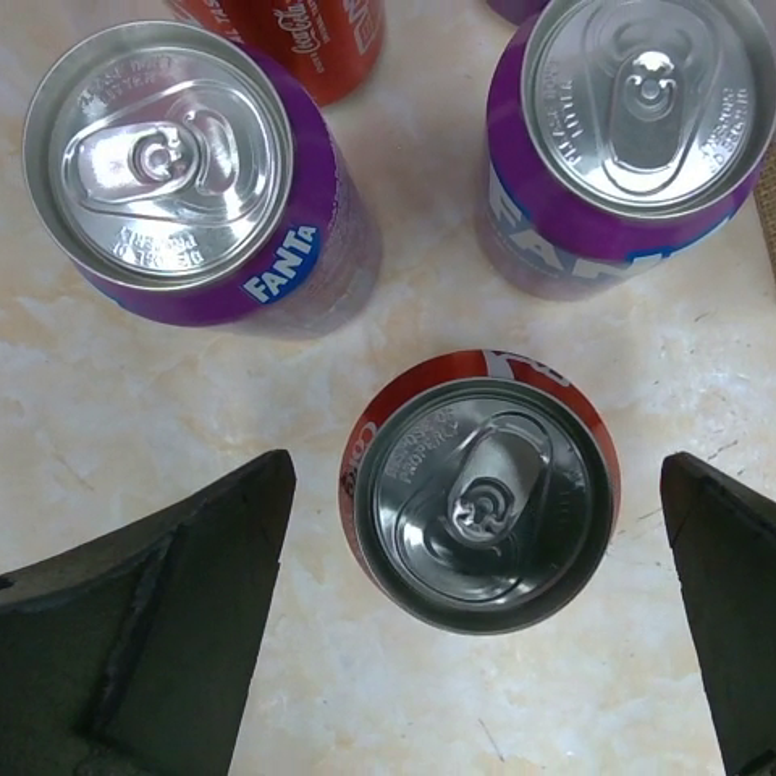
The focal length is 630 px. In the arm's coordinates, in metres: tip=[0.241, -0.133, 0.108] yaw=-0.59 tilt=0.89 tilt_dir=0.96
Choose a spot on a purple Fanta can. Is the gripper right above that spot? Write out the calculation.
Purple Fanta can: pixel (632, 109)
Where the gripper would land: (477, 470)
Offset right in the image ~ 0.031 m
Offset up in the image ~ 0.076 m
Image right, in the arm's axes = (cos(yaw), sin(yaw)) = (cos(-0.59), sin(-0.59)) = (0.831, -0.556)
Image up, in the arm's axes = (-sin(yaw), cos(yaw)) = (0.556, 0.831)
Move = offset right * image right + offset up * image up = 0.031 * (0.831, -0.556) + 0.076 * (0.556, 0.831) = (0.068, 0.046) m
Goal = tip + move = (0.241, -0.133) + (0.068, 0.046) = (0.309, -0.087) m
Length of the move = sqrt(0.068**2 + 0.046**2) = 0.082 m
Lined up (within 0.02 m)? 0.082 >= 0.02, so no
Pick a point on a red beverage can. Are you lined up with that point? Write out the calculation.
Red beverage can: pixel (482, 469)
Where the gripper would land: (477, 470)
Offset right in the image ~ 0.000 m
Offset up in the image ~ 0.002 m
Image right, in the arm's axes = (cos(yaw), sin(yaw)) = (cos(-0.59), sin(-0.59)) = (0.831, -0.556)
Image up, in the arm's axes = (-sin(yaw), cos(yaw)) = (0.556, 0.831)
Move = offset right * image right + offset up * image up = 0.000 * (0.831, -0.556) + 0.002 * (0.556, 0.831) = (0.001, 0.002) m
Goal = tip + move = (0.241, -0.133) + (0.001, 0.002) = (0.242, -0.131) m
Length of the move = sqrt(0.001**2 + 0.002**2) = 0.002 m
Lined up (within 0.02 m)? 0.002 < 0.02, so yes
